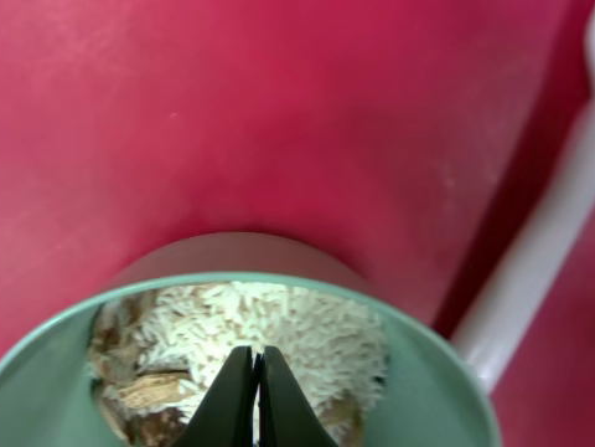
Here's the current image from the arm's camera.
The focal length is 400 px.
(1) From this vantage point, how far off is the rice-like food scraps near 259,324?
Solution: Approximately 0.114 metres.
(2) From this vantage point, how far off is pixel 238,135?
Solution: Approximately 0.107 metres.
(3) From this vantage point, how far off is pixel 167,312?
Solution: Approximately 0.113 metres.
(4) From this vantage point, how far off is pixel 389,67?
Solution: Approximately 0.104 metres.
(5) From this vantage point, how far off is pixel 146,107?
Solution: Approximately 0.101 metres.
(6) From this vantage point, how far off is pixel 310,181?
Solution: Approximately 0.113 metres.
